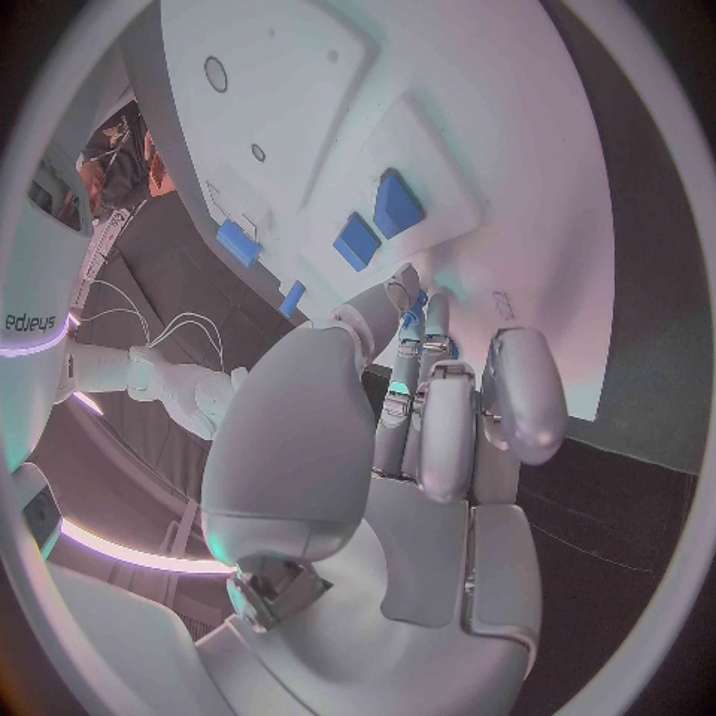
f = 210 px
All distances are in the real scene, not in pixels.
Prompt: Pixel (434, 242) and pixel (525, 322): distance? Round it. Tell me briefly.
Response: Estimated: 7 cm.

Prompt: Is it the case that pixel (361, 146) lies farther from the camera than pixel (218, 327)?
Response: No

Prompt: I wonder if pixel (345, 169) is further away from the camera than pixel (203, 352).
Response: No

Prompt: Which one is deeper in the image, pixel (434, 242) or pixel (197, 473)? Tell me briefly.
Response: That would be pixel (197, 473).

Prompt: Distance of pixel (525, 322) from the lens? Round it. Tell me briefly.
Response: It's roughly 10 cm from the lens.

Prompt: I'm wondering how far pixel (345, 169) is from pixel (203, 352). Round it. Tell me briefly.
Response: Somewhere around 138 cm.

